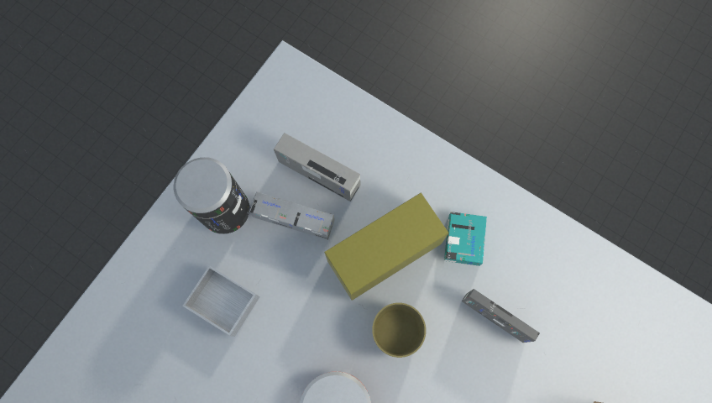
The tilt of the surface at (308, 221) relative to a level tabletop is 0 deg.
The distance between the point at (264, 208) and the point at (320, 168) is 88 millimeters.
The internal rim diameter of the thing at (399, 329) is 60 millimeters.
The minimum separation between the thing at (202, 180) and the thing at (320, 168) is 63 millimeters.
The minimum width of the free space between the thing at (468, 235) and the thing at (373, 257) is 6 millimeters.
